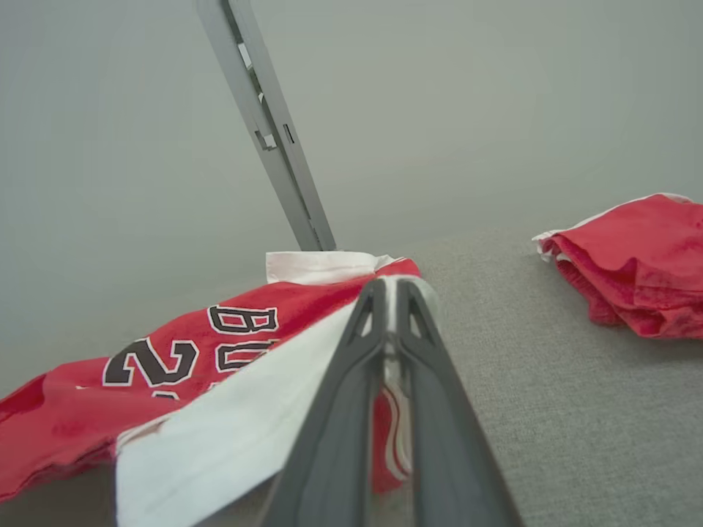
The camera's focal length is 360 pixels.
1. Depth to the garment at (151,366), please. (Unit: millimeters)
322 mm.
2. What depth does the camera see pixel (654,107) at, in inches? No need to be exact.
24 in.
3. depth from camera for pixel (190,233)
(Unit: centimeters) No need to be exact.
77 cm.
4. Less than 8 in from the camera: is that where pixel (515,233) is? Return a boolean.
False
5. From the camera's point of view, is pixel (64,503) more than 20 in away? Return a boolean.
False
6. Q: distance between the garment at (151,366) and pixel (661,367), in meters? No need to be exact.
0.39 m.
